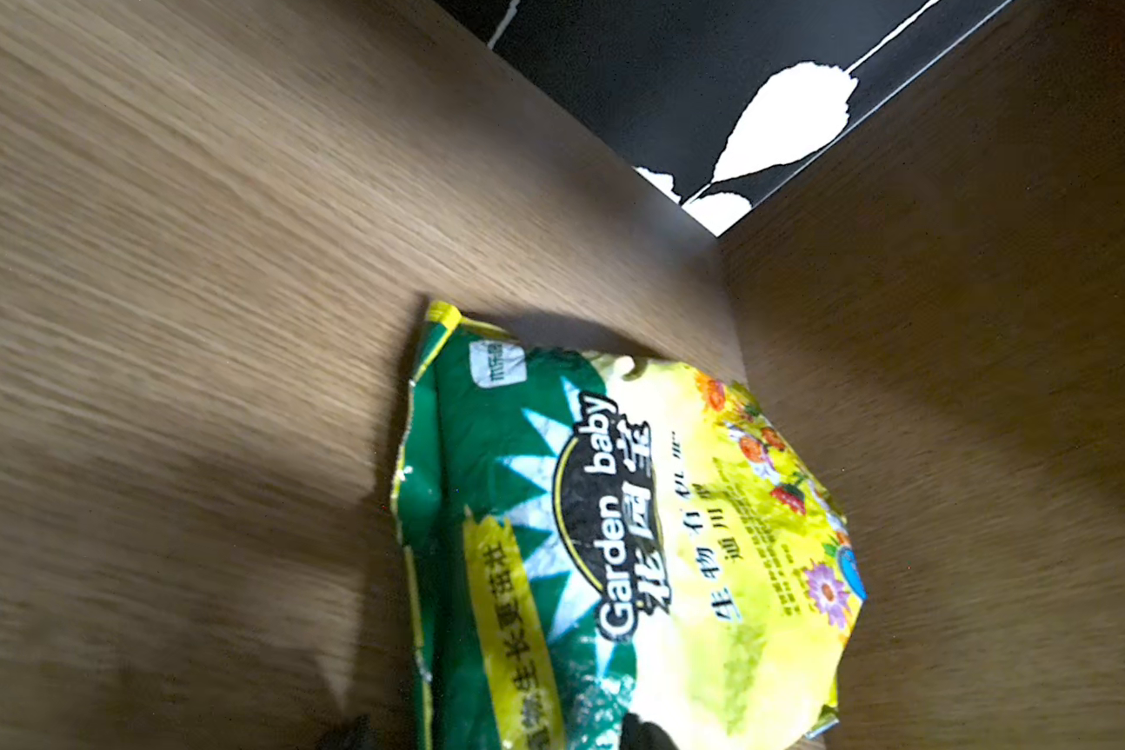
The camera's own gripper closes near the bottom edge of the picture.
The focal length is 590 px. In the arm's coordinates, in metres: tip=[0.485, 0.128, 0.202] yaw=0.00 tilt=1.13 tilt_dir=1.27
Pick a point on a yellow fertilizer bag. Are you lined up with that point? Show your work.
Yellow fertilizer bag: pixel (626, 538)
Spot straight below the gripper: (491, 737)
Error right in the picture ≈ 0.023 m
Error up in the picture ≈ 0.032 m
Picture right, in the arm's axes = (cos(yaw), sin(yaw)) = (cos(0.00), sin(0.00)) = (1.000, 0.000)
Picture up, in the arm's axes = (-sin(yaw), cos(yaw)) = (0.000, 1.000)
Move = error right × picture right + error up × picture up = 0.023 × (1.000, 0.000) + 0.032 × (0.000, 1.000) = (0.023, 0.032) m
Goal = tip + move = (0.485, 0.128) + (0.023, 0.032) = (0.508, 0.160) m
Distance to move = √(0.023² + 0.032²) = 0.039 m
Lined up (within 0.02 m)? 0.039 ≥ 0.02, so no
